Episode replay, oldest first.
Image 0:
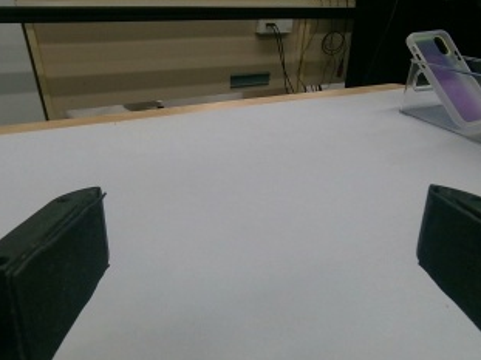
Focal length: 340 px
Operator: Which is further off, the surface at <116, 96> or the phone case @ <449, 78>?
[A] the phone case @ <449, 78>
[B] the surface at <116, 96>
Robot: B
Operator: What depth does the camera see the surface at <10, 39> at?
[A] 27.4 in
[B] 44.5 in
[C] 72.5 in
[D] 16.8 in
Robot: B
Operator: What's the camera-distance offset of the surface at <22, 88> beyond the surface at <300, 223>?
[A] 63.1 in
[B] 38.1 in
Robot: B
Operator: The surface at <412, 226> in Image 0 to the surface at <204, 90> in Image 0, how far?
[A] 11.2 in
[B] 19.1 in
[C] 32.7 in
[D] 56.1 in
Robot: D
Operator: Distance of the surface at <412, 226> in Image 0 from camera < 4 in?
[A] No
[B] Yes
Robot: A
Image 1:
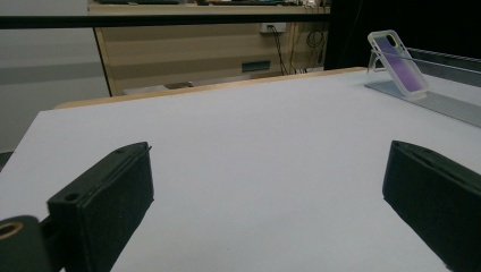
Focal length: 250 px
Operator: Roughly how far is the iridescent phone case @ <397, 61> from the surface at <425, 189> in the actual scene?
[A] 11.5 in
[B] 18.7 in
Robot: B
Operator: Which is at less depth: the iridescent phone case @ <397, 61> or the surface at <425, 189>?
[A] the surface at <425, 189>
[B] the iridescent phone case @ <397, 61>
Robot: A
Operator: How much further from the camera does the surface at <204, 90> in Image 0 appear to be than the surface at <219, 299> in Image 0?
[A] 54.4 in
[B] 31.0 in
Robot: A
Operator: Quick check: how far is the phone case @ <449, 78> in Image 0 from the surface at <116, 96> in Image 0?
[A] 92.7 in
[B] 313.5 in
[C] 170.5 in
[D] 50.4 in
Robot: D
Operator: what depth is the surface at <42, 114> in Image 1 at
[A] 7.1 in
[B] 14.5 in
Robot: B
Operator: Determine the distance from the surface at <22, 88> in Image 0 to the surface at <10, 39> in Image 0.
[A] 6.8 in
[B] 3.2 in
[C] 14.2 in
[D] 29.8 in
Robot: A
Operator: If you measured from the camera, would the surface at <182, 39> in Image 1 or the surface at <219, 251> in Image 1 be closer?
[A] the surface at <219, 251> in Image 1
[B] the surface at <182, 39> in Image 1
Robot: A
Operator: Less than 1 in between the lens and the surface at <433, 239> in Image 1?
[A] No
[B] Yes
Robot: A
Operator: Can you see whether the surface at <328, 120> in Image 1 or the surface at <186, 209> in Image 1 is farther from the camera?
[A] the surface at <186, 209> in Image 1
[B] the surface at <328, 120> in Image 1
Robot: B
